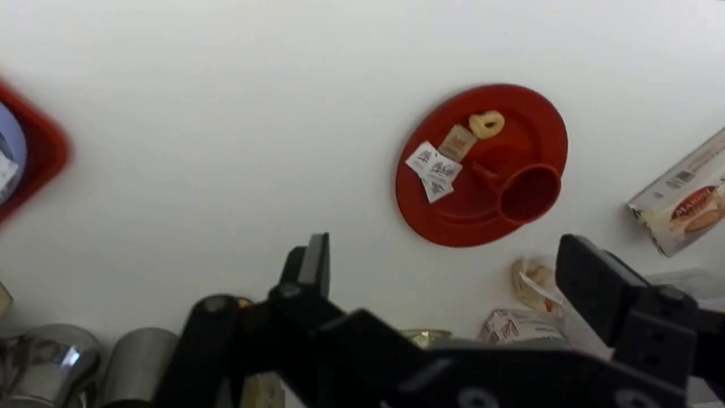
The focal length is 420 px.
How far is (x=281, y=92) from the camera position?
1.660 ft

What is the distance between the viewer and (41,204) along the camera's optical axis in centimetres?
52.3

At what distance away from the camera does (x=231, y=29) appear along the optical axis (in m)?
0.46

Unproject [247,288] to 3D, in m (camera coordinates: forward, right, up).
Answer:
(0.645, -0.179, -0.130)

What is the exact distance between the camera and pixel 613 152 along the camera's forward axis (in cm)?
64.4

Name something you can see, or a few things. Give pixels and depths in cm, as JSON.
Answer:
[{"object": "cup", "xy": [529, 195], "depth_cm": 60.3}]

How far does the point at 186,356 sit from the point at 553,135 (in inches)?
23.75

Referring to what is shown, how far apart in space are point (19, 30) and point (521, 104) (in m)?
0.58

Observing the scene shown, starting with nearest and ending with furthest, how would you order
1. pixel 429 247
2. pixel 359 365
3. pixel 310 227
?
pixel 359 365
pixel 310 227
pixel 429 247

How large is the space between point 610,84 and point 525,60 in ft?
0.47

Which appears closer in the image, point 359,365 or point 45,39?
point 359,365

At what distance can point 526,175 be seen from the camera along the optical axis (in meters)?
0.59

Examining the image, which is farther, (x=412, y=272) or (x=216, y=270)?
(x=412, y=272)

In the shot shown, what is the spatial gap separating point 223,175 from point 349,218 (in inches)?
7.32

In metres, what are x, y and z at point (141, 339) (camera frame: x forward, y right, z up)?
(0.633, -0.337, -0.205)

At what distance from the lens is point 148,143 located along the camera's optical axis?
50.8cm

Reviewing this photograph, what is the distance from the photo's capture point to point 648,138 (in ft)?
2.11

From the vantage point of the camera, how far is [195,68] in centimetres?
47.5
